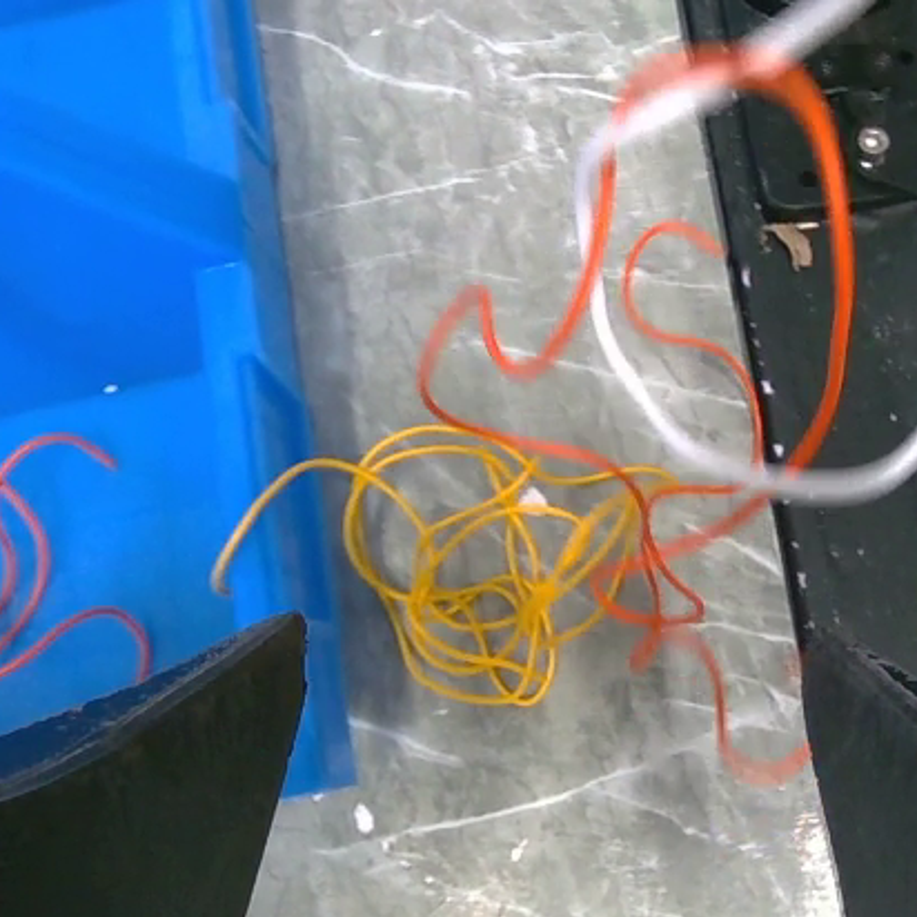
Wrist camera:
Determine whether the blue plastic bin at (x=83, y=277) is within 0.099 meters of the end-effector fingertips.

No

